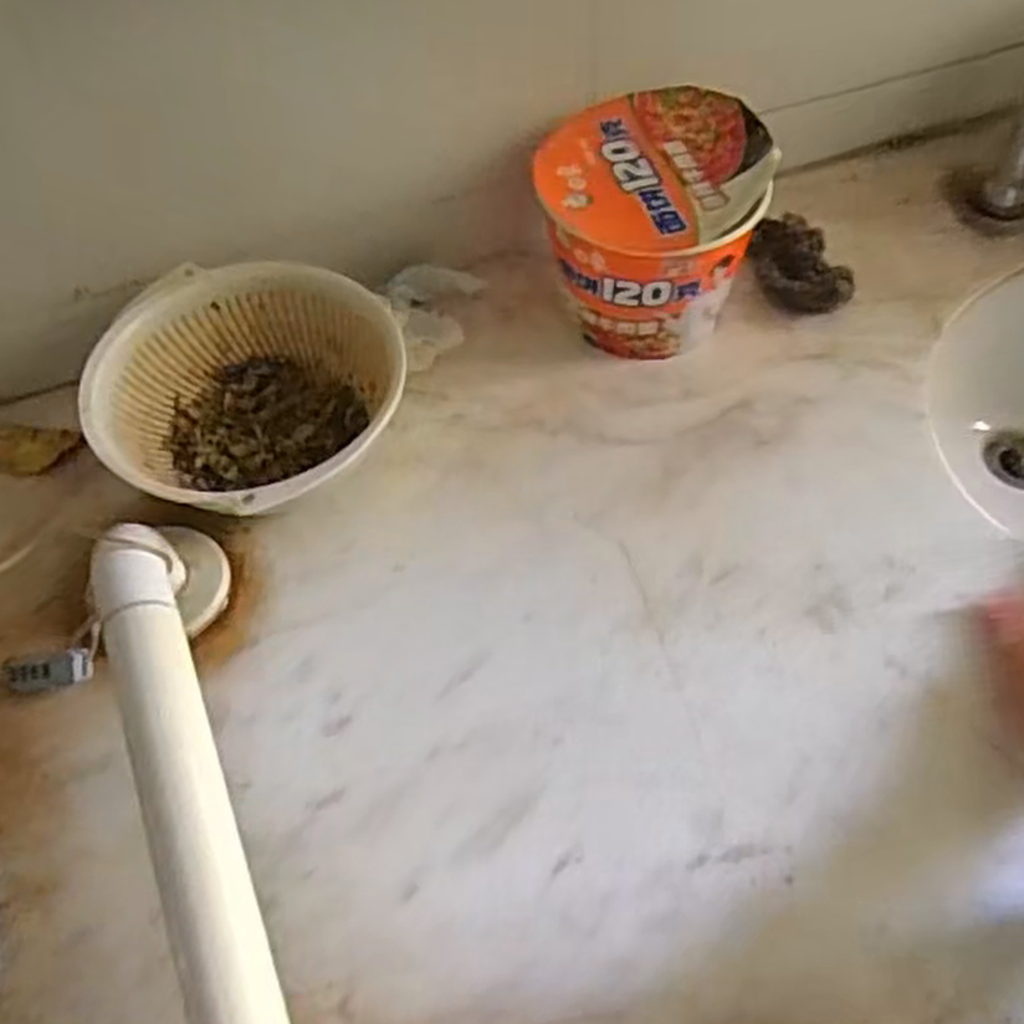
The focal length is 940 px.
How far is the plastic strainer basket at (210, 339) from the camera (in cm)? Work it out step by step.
Edge pixels: (79, 383), (405, 383)
Actual size ≈ 19.8 cm
Apparent size = 405 - 79 = 326 px
Depth = focal length × actual size / apparent size = 940 × 19.8 / 326 = 57.1 cm
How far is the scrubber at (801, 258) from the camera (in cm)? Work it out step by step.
Edge pixels: (752, 272), (853, 272)
Actual size ≈ 7.3 cm
Apparent size = 853 - 752 = 101 px
Depth = focal length × actual size / apparent size = 940 × 7.3 / 101 = 67.9 cm
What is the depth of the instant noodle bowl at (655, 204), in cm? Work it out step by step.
Edge pixels: (660, 87), (660, 359)
Actual size ≈ 18.2 cm
Apparent size = 359 - 87 = 272 px
Depth = focal length × actual size / apparent size = 940 × 18.2 / 272 = 62.9 cm
